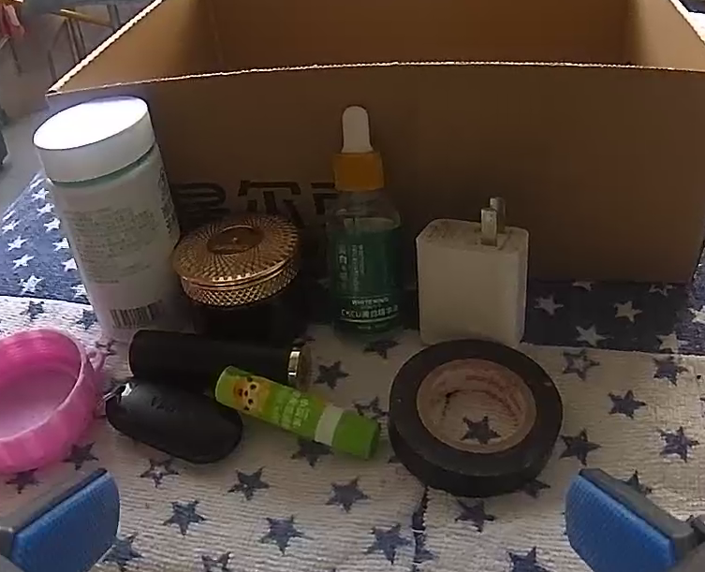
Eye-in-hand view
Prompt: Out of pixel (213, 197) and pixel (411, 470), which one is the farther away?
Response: pixel (213, 197)

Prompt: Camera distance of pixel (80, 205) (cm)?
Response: 28

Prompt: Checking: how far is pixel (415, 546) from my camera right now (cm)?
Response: 24

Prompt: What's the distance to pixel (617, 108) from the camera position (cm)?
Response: 27

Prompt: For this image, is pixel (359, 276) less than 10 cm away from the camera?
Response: no

